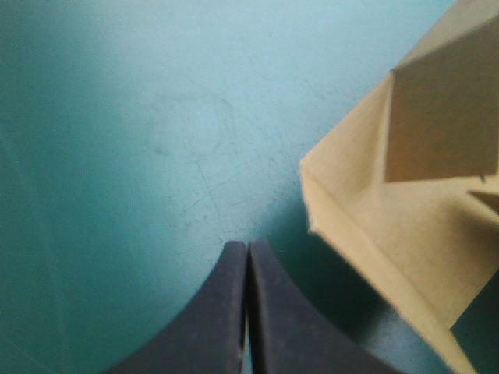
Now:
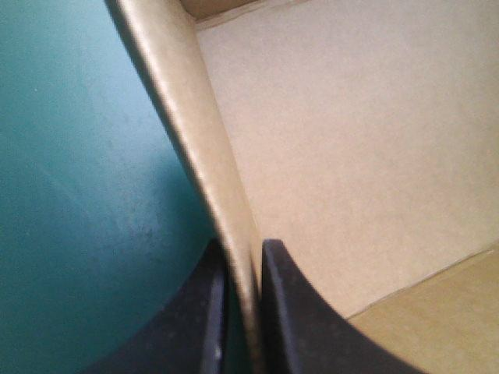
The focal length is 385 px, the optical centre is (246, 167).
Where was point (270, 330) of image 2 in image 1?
on the gripper
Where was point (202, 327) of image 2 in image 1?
on the gripper
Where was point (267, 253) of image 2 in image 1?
on the gripper
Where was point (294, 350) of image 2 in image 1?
on the gripper
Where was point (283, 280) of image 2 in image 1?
on the gripper
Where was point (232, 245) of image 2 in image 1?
moved
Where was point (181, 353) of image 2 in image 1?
on the gripper
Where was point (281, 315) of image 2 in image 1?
on the gripper
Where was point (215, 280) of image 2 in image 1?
on the gripper
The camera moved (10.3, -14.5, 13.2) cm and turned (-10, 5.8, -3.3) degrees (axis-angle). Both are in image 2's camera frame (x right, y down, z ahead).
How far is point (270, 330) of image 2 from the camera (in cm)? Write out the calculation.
Same point in image 1: it moves with the camera, so can't triangulate
Depth by eye ~ 9.1 cm
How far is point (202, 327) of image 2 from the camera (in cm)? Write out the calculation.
Same point in image 1: it moves with the camera, so can't triangulate
Depth by eye ~ 7.2 cm
